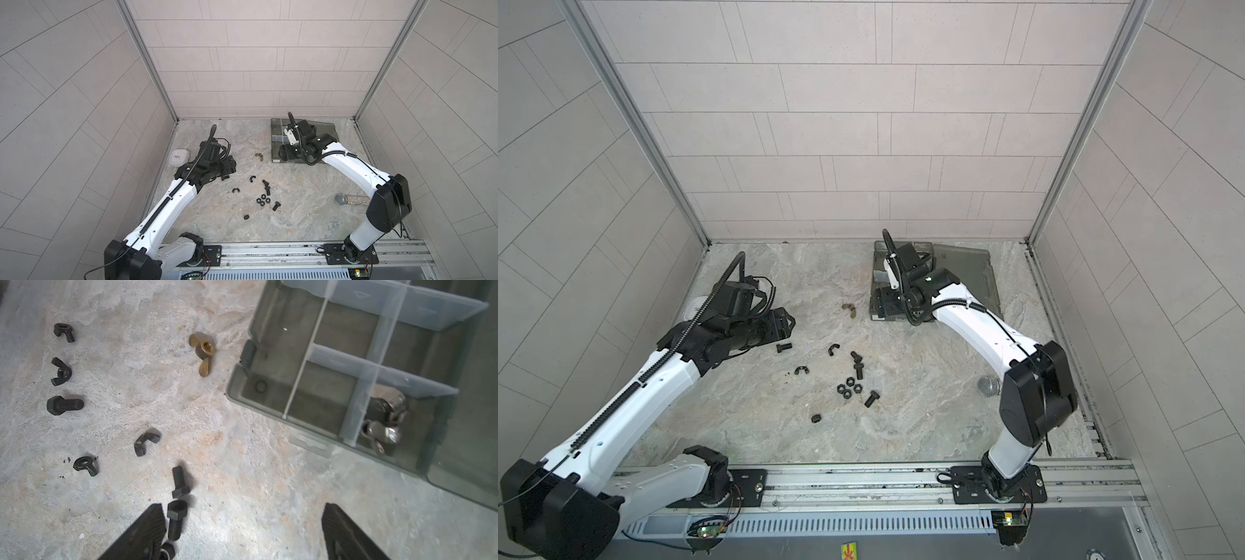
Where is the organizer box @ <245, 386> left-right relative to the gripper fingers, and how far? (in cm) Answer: 0.7 cm to the right
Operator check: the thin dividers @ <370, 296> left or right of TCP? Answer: Right
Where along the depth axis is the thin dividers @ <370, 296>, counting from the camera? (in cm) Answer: 21.4 cm
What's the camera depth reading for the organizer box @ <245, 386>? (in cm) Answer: 26.8 cm
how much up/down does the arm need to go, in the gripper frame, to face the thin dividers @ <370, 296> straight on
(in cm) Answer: 7.6 cm up
